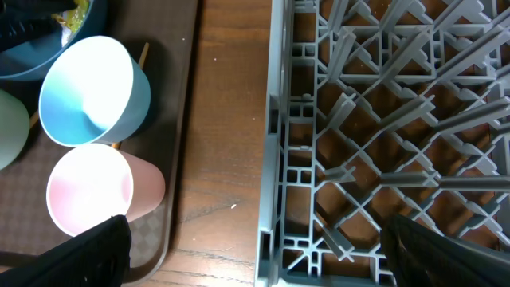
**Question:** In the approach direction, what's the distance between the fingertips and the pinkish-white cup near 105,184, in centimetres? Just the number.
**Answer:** 14.4

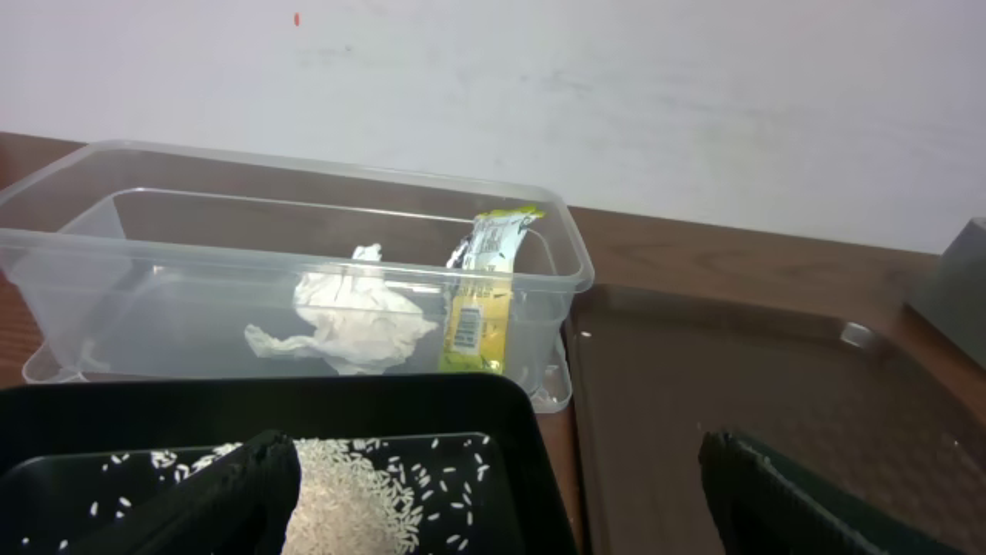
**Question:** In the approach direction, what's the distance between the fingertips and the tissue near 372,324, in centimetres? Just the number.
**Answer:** 17.5

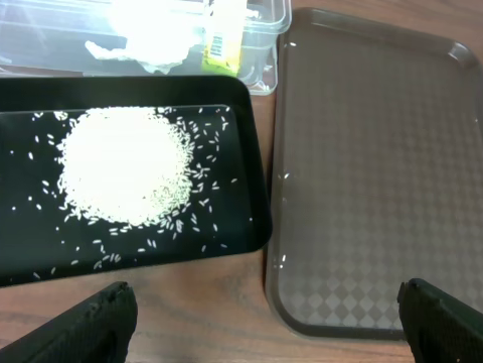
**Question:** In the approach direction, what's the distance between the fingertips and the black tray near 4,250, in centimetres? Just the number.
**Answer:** 15.2

